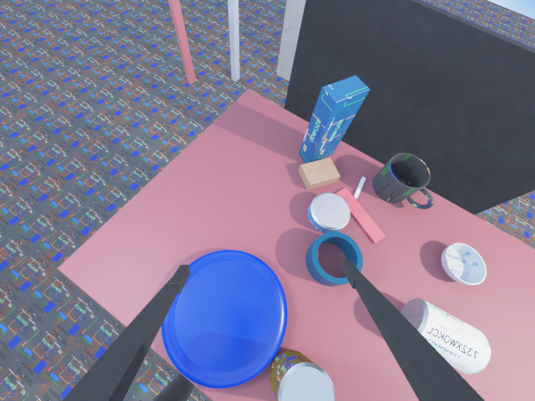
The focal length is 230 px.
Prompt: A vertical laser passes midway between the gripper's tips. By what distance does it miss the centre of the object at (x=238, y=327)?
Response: ~5.1 centimetres

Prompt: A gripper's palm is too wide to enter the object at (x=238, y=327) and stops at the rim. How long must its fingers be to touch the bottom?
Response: ~1.3 centimetres

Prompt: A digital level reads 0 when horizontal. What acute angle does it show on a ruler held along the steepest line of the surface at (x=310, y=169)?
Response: ~0°

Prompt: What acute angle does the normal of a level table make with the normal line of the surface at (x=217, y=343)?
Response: ~0°

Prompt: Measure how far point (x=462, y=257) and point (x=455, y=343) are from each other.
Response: ~20.7 centimetres

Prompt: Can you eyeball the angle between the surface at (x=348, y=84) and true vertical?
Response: ~90°

